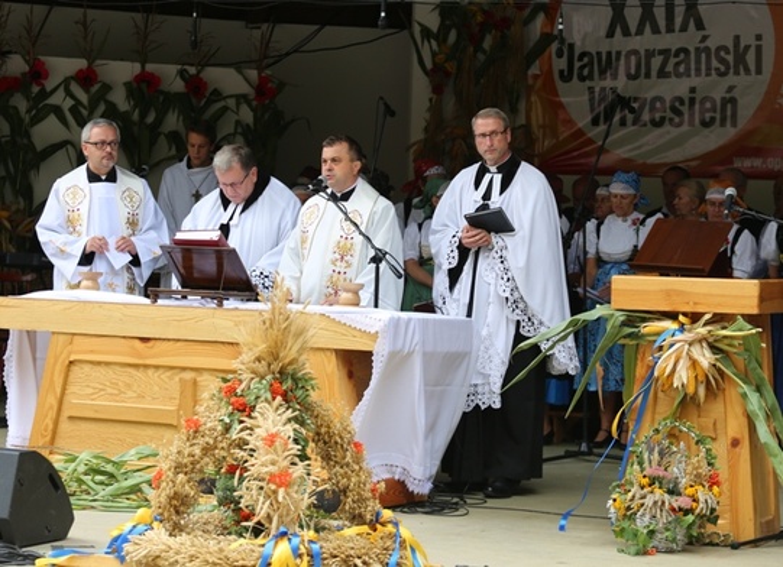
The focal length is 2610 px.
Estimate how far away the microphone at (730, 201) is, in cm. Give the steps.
Opposite edges: (730, 186), (729, 216)
True span across the view ≈ 11.9 cm
Span in pixels = sqrt((730 - 729)^2 + (216 - 186)^2) = 30 px
Distance = focal length * true span / span in pixels = 2610 * 11.9 / 30 = 1035.3 cm
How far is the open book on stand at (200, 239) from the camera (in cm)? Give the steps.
Opposite edges: (172, 238), (226, 240)
True span across the view ≈ 26.7 cm
Span in pixels = sqrt((226 - 172)^2 + (240 - 238)^2) = 54 px
Distance = focal length * true span / span in pixels = 2610 * 26.7 / 54 = 1290.5 cm
